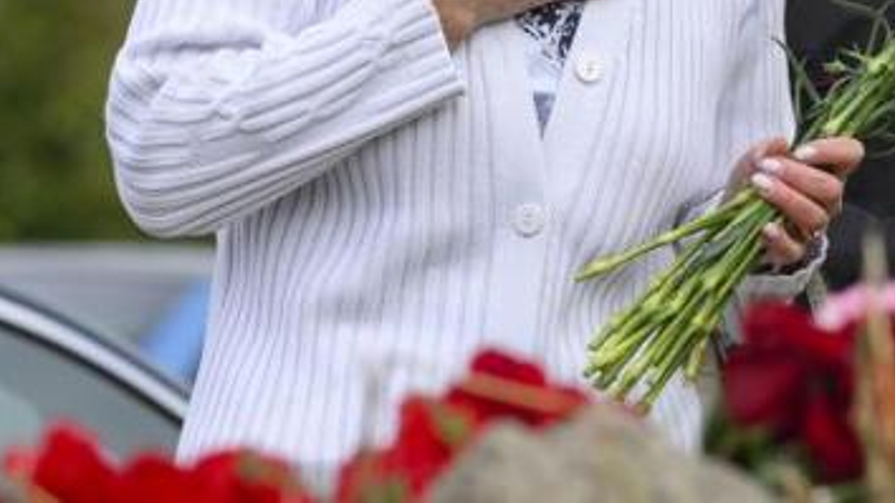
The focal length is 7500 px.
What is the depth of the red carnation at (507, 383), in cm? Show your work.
Edge pixels: (472, 358), (578, 411)
Physical size ≈ 8.6 cm
Size in the image = √((578 − 472)² + (411 − 358)²) = 119 px
Depth = focal length × physical size ÷ size in the image = 7500 × 8.6 ÷ 119 = 542.0 cm
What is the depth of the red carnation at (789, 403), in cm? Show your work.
Edge pixels: (809, 312), (810, 474)
Physical size ≈ 11.4 cm
Size in the image = √((810 − 809)² + (474 − 312)²) = 162 px
Depth = focal length × physical size ÷ size in the image = 7500 × 11.4 ÷ 162 = 527.8 cm
